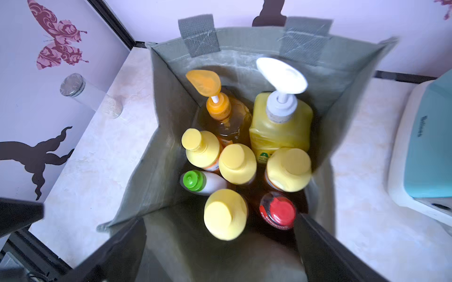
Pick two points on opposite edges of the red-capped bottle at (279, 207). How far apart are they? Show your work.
Physical span ≈ 4.0 cm
Opposite edges: (270, 224), (285, 197)
Span in the image = √((285 − 270)² + (224 − 197)²) = 31 px
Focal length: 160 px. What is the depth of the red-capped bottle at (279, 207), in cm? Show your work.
Depth = focal length × physical span ÷ span in the image = 160 × 4.0 ÷ 31 = 20.6 cm
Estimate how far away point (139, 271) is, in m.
0.149
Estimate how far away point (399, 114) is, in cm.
37.4
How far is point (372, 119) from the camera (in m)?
0.383
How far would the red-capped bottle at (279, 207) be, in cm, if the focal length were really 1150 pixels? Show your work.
Depth = focal length × physical span ÷ span in the image = 1150 × 4.0 ÷ 31 = 148.4 cm
